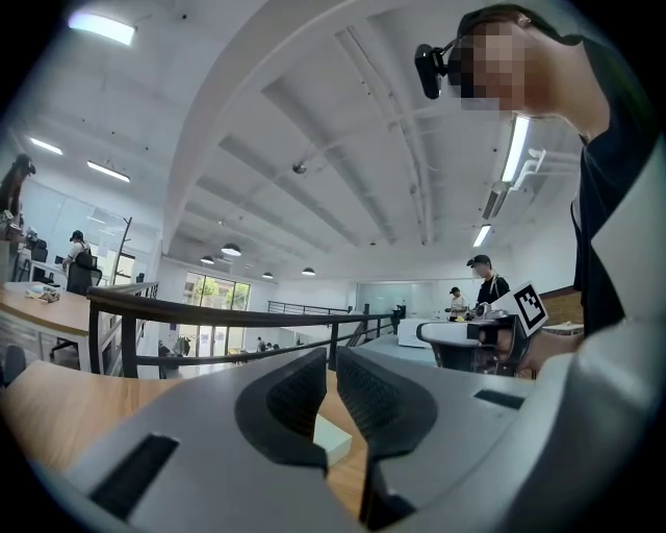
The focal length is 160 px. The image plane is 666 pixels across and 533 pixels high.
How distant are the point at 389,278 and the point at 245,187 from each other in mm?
5664

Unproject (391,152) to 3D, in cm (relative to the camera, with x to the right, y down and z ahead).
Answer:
(106.7, -206.8, 234.8)

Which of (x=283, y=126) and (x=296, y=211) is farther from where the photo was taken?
(x=296, y=211)

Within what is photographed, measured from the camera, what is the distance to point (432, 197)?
3084mm

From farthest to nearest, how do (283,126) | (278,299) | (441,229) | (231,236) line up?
1. (278,299)
2. (231,236)
3. (441,229)
4. (283,126)

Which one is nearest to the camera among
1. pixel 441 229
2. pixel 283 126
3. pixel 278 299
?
pixel 283 126

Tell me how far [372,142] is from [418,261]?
14.902 feet

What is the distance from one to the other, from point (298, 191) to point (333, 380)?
4.117 m

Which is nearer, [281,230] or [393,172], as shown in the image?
[393,172]

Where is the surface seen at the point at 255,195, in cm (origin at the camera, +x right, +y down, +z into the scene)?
(-208.7, -200.1, 384.7)

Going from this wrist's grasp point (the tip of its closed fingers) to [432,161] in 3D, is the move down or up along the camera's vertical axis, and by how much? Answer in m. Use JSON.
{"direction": "up", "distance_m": 1.939}

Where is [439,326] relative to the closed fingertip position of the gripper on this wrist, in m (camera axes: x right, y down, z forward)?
(0.136, 0.024, 0.070)

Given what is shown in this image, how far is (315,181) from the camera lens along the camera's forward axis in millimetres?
3422

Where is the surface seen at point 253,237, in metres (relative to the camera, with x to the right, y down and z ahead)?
(-3.062, -1.188, 5.737)

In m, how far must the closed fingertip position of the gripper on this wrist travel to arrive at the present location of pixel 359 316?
1.893

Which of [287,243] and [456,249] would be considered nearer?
[456,249]

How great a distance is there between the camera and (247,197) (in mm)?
3964

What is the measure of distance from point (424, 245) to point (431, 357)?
17.447 ft

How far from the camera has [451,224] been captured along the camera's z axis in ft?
12.773

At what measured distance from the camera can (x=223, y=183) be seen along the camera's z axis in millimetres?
3363

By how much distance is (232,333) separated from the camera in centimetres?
732.9

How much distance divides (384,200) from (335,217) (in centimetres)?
169.7

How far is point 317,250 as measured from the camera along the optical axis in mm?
7466

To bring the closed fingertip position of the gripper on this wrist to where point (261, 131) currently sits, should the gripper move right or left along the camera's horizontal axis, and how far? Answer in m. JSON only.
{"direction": "left", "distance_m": 1.255}

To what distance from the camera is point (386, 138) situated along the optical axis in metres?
2.093

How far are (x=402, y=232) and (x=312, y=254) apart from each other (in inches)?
170.16

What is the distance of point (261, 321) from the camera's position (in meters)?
0.808
